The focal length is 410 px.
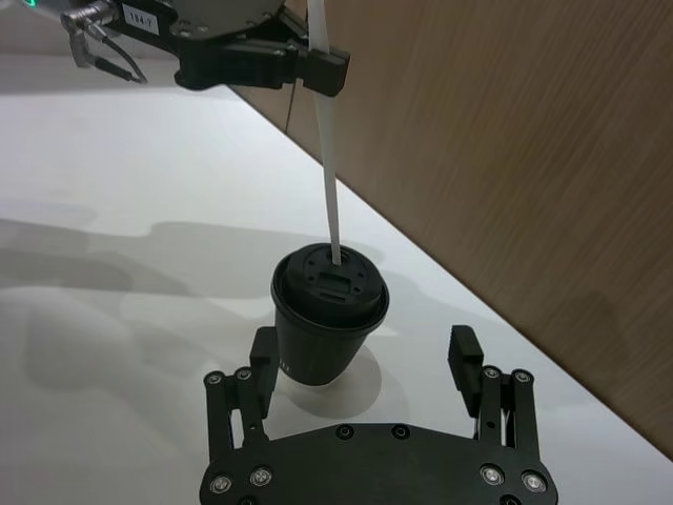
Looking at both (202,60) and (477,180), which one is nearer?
(202,60)

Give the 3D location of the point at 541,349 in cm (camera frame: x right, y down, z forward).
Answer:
(22.4, 10.8, 45.5)

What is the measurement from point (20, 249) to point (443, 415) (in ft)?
1.36

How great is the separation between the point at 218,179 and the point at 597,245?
0.45 m

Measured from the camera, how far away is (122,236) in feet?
1.40

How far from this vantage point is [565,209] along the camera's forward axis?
1.306 feet

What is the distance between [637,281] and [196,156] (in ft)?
1.79

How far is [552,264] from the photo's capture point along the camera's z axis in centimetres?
42.2

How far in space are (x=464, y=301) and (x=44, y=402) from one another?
408 mm

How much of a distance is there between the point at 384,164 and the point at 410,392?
316 millimetres

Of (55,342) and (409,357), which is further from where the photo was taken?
(409,357)

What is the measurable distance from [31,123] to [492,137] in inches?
23.20

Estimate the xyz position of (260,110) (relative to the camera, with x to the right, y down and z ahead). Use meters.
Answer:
(-0.147, -0.266, 0.773)

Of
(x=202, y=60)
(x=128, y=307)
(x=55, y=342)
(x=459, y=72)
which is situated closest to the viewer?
(x=202, y=60)

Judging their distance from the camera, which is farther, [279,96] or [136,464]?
[279,96]

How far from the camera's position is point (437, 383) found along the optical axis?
0.39 m

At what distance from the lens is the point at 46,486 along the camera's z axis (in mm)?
255

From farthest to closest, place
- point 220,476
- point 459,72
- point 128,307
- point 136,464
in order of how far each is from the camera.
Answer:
point 459,72 → point 128,307 → point 136,464 → point 220,476

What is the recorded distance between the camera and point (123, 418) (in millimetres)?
294

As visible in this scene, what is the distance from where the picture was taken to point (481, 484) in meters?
0.10

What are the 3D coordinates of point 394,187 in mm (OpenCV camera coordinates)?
(77, -88, 562)

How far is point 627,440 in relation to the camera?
0.39m

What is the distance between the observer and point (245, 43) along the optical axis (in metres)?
0.20
